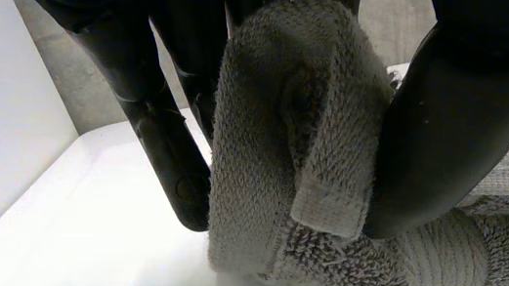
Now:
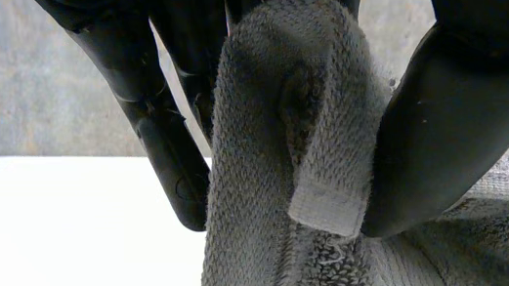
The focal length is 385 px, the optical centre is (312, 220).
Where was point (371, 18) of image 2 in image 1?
out of view
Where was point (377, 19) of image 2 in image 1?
out of view
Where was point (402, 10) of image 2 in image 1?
out of view
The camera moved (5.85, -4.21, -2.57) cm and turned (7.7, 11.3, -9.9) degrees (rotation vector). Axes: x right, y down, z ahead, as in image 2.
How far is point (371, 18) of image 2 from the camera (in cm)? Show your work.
Match in image 1: out of view, so can't triangulate
Depth ~ 69.3 cm
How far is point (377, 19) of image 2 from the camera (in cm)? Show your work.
Match in image 1: out of view, so can't triangulate
Depth ~ 69.7 cm
